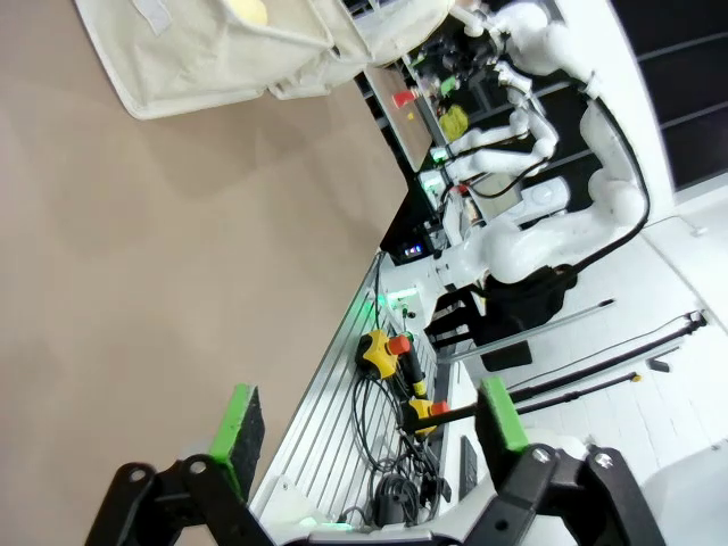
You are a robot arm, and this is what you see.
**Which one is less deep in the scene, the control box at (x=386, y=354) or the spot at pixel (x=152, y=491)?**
spot at pixel (x=152, y=491)

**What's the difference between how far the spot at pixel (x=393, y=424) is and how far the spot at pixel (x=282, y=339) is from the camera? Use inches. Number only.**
18.0

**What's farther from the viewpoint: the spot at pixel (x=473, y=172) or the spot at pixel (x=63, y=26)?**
spot at pixel (x=473, y=172)

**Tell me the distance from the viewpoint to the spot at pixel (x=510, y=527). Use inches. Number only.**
2.8

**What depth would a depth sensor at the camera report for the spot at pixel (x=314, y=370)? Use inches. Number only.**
17.5

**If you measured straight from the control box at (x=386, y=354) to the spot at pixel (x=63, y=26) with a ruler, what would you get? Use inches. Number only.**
30.5

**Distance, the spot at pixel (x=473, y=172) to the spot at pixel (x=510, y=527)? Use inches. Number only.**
81.4

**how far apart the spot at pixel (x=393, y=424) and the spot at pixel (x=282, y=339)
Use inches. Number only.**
21.5

